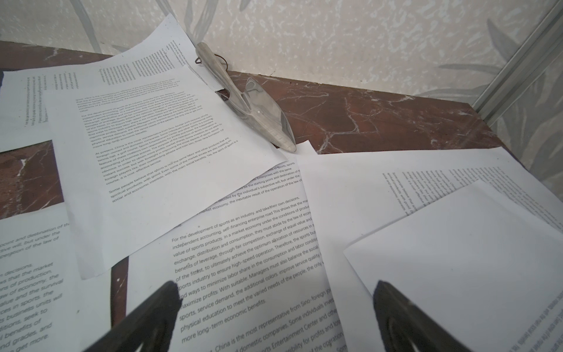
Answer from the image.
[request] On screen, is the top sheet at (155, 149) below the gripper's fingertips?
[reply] nope
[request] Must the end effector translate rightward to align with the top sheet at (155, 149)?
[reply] nope
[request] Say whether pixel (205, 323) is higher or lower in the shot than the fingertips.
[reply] lower
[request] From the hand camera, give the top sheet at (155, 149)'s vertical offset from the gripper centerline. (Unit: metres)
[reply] up by 0.007 metres
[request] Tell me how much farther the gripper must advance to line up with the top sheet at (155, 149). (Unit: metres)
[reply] ~0.171 metres
